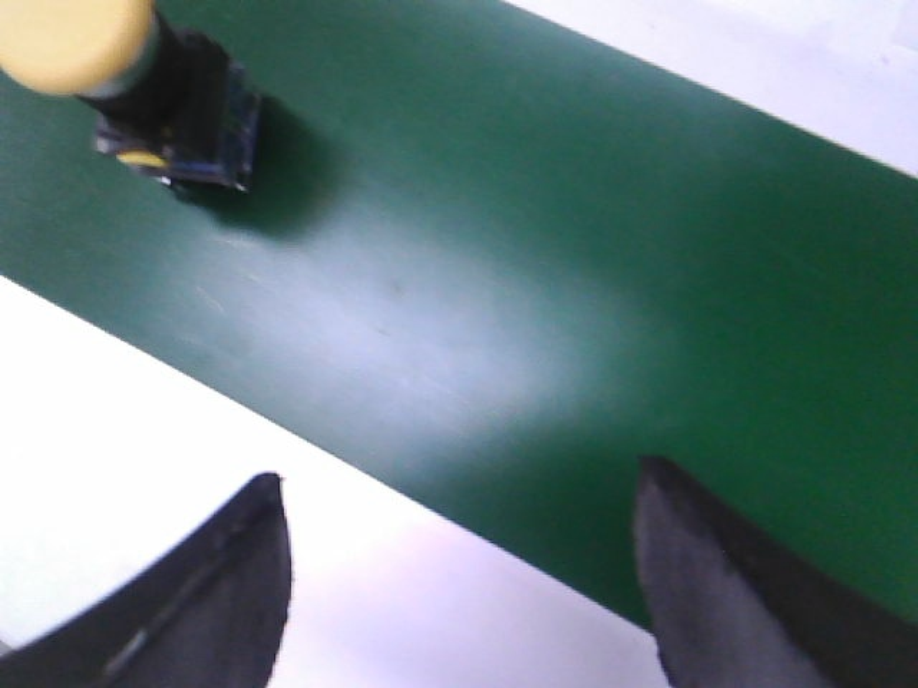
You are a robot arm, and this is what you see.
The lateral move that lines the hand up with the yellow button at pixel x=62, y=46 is 0.083 metres left.
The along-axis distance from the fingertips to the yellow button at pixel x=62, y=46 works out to 0.061 metres.
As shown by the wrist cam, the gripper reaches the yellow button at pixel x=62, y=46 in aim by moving up.
